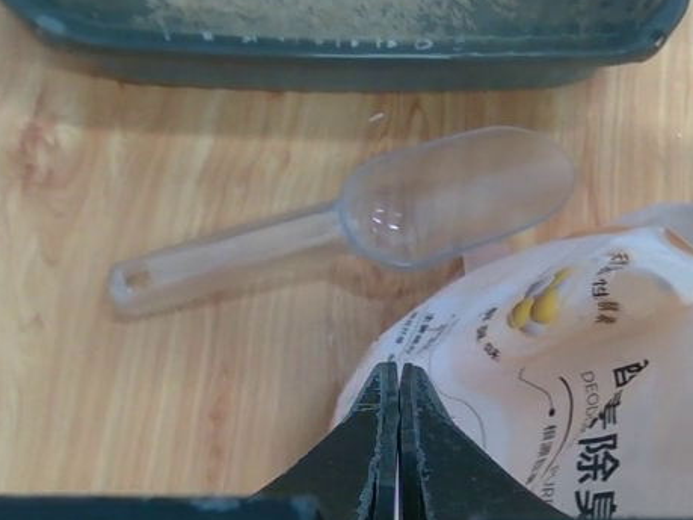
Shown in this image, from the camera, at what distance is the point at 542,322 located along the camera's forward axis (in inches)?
6.50

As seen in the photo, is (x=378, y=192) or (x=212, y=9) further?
(x=378, y=192)

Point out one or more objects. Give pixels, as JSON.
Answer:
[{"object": "clear plastic scoop", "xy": [415, 212]}]

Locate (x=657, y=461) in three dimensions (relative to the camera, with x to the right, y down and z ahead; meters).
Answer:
(0.070, 0.046, 0.139)

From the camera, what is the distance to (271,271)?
1.049ft

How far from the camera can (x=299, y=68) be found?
1.103ft

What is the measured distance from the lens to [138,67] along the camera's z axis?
33.5 centimetres

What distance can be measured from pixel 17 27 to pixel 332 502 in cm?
36.8

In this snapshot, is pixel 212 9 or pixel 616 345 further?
pixel 212 9

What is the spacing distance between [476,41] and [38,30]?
195 millimetres

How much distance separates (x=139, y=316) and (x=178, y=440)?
63mm

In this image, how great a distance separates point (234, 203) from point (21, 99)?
12.0 centimetres

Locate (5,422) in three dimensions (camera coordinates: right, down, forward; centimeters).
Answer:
(-15.6, 7.5, 30.8)

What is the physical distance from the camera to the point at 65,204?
341mm

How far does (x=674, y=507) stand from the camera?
0.132m

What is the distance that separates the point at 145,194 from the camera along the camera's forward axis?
347 millimetres

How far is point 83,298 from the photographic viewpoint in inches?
12.92

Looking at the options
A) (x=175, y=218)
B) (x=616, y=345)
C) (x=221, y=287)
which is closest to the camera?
(x=616, y=345)
